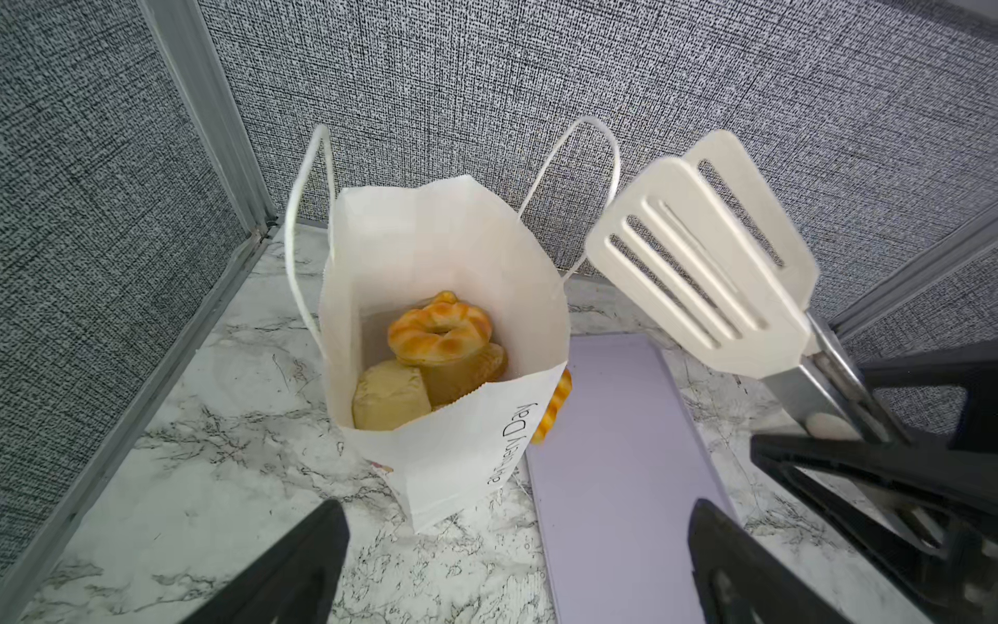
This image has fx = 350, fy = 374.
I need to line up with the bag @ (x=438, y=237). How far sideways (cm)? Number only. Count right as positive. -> -7.2
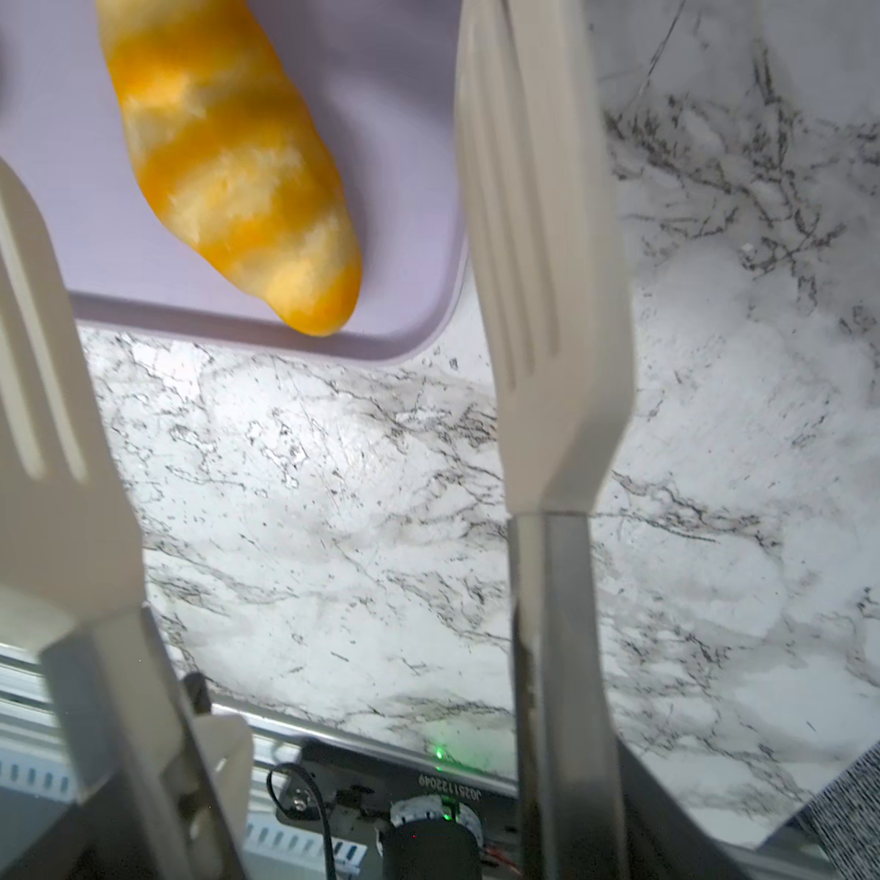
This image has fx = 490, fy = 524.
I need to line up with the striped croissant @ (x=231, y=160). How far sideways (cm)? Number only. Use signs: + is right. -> -4.4
